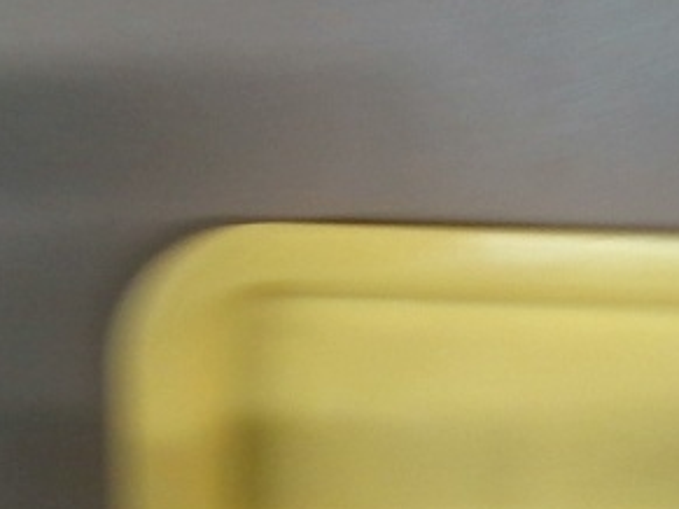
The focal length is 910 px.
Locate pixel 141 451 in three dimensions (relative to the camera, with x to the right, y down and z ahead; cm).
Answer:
(-5.1, 5.1, 22.8)

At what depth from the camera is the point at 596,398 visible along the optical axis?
25.3 centimetres

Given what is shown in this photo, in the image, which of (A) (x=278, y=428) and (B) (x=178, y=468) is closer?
(B) (x=178, y=468)

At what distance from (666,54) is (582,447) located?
108mm

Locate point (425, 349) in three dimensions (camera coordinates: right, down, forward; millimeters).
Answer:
(24, 27, 251)

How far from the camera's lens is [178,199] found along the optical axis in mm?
245

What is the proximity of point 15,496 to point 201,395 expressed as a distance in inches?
2.86

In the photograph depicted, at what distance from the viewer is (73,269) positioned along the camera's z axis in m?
0.249

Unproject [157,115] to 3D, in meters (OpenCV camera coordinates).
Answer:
(-0.048, -0.036, 0.242)

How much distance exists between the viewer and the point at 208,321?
0.753 ft

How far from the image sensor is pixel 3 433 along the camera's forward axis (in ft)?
0.844

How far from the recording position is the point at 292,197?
0.244 metres

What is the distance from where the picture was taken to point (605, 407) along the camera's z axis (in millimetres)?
254

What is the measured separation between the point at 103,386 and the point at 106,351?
1.1 centimetres

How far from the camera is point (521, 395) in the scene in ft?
0.830

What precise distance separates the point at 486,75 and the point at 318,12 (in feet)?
0.150

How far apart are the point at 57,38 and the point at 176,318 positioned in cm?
8.0

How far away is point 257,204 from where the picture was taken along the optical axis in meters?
0.245

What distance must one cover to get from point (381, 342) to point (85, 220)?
0.087 metres
